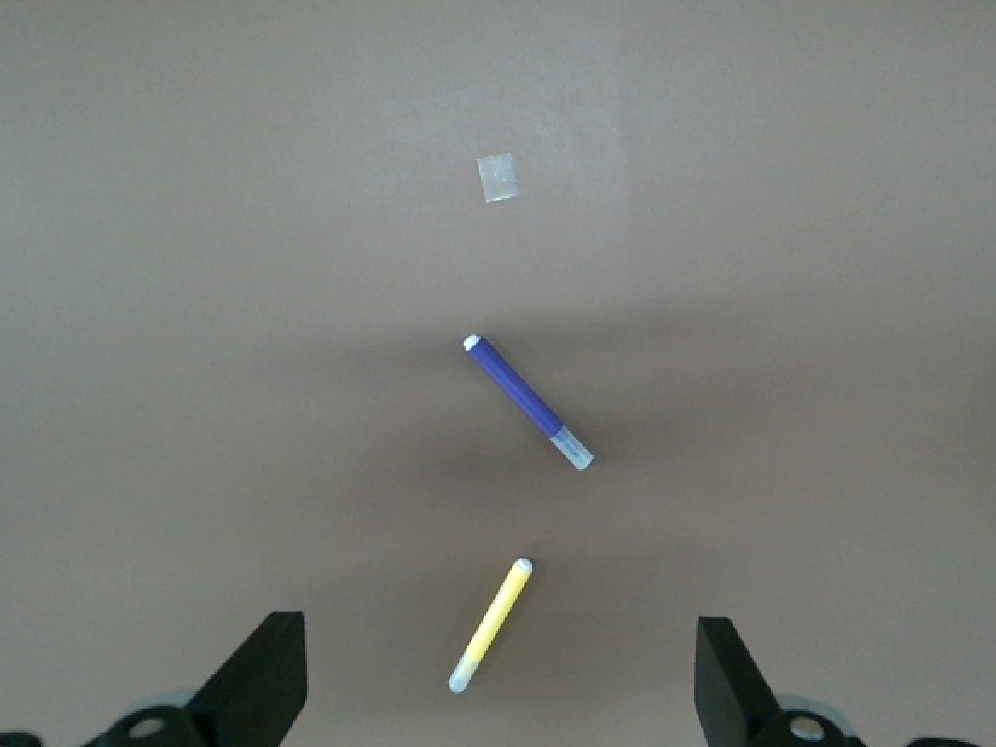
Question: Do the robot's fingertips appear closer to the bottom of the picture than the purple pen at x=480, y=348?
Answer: Yes.

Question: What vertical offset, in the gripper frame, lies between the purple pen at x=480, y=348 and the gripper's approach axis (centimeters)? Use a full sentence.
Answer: In the wrist view, the vertical jog that puts the tool tip in line with the purple pen is 5.7 centimetres up.

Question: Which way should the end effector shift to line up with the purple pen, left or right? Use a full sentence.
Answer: The side of the gripper that the purple pen is on is the left.

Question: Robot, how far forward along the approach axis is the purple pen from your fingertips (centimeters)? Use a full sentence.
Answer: Ignoring sideways offset, the purple pen is ahead of the fingertips along the gripper's pointing direction by 33.0 centimetres.

